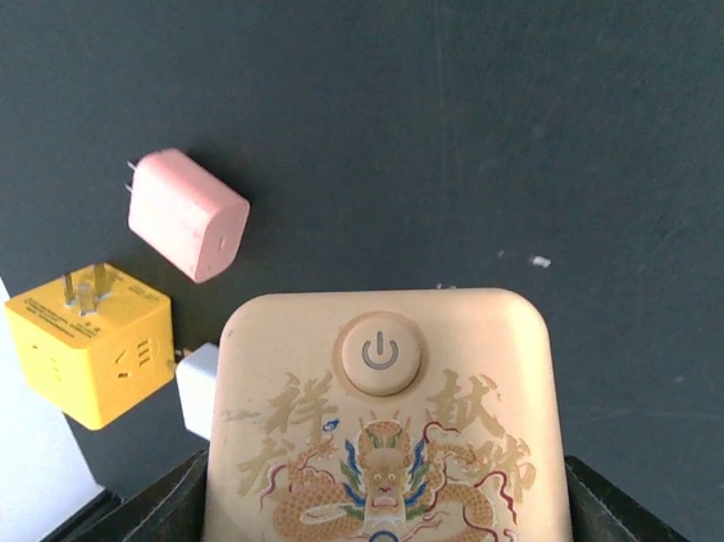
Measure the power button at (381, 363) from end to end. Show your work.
Real span ≈ 1.3 cm
Edges: (381, 315), (381, 395)
Span in the image = 395 - 315 = 80 px
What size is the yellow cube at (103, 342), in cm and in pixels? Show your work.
Real span ≈ 8.2 cm
Edges: (26, 375), (169, 315)
Span in the image = √((169 - 26)² + (375 - 315)²) = 155 px
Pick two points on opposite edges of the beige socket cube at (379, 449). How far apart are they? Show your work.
Real span ≈ 5.6 cm
Edges: (210, 449), (561, 449)
Span in the image = 561 - 210 = 351 px
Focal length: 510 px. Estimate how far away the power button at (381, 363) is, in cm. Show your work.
Distance from the camera = focal length · real span / span in the image = 510 · 1.3 / 80 = 8.3 cm
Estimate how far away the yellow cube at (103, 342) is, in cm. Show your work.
Distance from the camera = focal length · real span / span in the image = 510 · 8.2 / 155 = 27.0 cm
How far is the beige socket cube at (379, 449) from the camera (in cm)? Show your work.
Distance from the camera = focal length · real span / span in the image = 510 · 5.6 / 351 = 8.1 cm
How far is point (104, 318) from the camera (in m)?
0.258
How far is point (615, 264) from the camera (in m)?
0.163
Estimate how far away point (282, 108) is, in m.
0.194
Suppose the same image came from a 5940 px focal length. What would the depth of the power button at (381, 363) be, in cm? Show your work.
Distance from the camera = focal length · real span / span in the image = 5940 · 1.3 / 80 = 96.5 cm
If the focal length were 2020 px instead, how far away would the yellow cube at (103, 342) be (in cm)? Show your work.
Distance from the camera = focal length · real span / span in the image = 2020 · 8.2 / 155 = 106.9 cm
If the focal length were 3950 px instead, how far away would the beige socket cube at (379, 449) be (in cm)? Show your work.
Distance from the camera = focal length · real span / span in the image = 3950 · 5.6 / 351 = 63.0 cm
